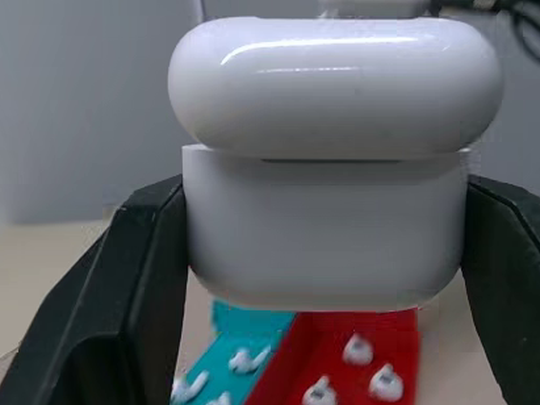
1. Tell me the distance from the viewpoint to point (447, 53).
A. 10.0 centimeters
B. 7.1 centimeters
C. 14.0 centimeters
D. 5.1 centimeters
B
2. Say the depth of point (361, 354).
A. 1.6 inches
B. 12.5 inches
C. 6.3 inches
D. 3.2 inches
B
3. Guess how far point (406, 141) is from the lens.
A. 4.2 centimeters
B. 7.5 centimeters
B
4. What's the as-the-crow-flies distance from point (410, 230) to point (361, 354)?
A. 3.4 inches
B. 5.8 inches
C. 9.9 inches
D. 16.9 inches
C
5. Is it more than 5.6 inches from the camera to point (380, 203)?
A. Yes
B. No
B
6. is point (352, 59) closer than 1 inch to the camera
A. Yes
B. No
B
